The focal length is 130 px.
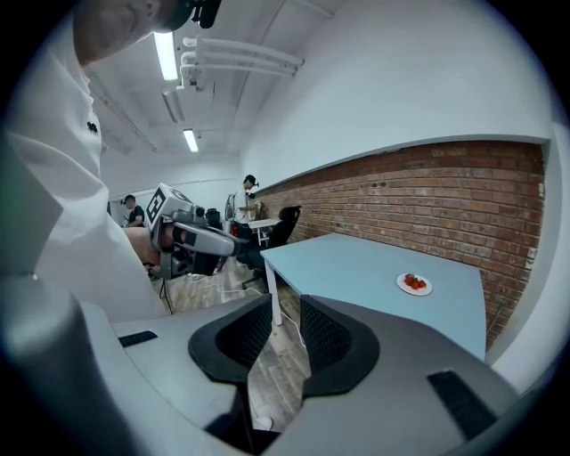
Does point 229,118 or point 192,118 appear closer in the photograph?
point 192,118

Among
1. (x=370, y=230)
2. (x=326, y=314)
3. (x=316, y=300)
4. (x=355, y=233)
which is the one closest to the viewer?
(x=326, y=314)

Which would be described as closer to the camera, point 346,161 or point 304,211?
point 346,161

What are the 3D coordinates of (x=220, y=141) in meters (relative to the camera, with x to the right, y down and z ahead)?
(-1.832, -2.474, 3.213)

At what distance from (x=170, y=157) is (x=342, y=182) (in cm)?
483.9

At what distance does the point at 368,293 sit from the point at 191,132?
386.2 centimetres

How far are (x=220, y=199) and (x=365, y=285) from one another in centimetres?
438.1

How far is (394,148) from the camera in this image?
2.098 feet

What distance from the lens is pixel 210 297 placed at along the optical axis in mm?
1494

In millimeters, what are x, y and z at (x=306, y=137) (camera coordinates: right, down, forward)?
(232, -981, 1286)

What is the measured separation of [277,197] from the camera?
8.156 feet

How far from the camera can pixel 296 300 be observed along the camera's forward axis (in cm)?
143.7

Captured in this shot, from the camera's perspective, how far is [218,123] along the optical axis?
8.005 ft

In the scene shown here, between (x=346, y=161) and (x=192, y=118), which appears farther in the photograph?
(x=192, y=118)

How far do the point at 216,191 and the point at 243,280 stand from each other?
319.2 cm

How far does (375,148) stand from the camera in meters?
0.715

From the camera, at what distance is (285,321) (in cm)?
115.6

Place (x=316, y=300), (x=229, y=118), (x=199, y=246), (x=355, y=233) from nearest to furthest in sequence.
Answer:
(x=316, y=300) → (x=199, y=246) → (x=355, y=233) → (x=229, y=118)

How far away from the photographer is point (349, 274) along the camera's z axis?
0.593 m

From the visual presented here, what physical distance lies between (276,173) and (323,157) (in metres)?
1.057

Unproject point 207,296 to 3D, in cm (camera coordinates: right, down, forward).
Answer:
(-103.0, 89.2, 152.6)

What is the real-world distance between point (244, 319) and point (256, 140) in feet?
10.769

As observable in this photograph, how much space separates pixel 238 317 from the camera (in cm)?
6.9
